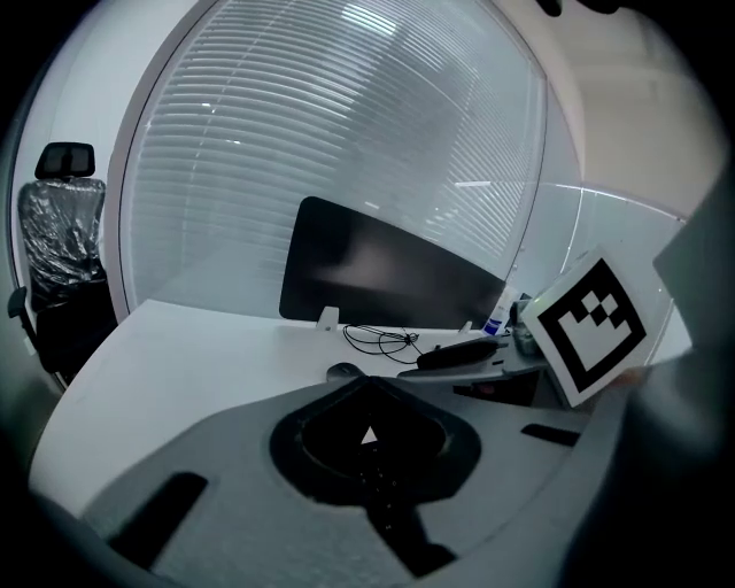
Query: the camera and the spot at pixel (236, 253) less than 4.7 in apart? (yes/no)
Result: no
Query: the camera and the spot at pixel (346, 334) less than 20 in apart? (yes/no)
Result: yes
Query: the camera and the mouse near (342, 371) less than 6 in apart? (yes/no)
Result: no
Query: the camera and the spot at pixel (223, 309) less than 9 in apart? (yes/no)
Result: no
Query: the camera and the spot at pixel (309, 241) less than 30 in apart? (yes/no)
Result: yes
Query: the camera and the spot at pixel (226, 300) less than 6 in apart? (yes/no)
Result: no
